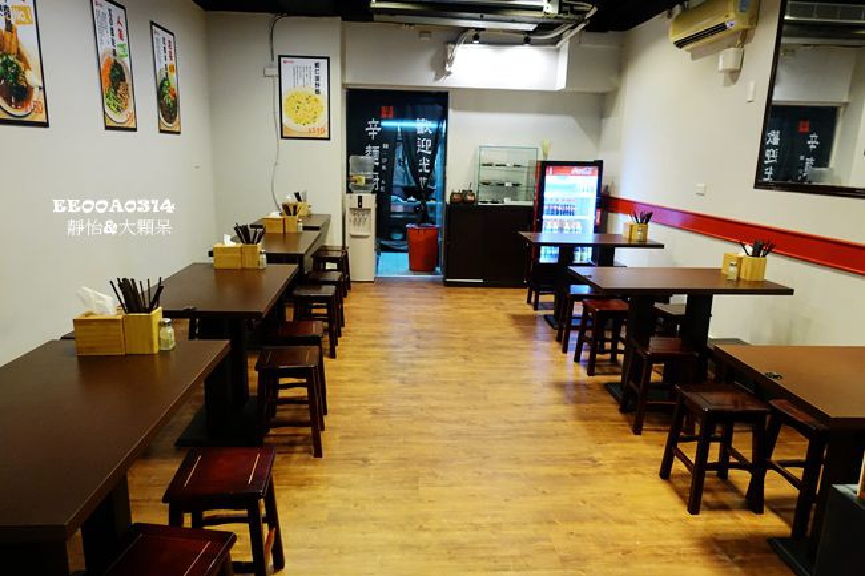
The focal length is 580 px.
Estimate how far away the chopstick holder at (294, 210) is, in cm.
595.4
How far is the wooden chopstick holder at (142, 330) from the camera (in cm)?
193.2
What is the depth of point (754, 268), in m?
3.34
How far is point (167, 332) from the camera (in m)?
1.93
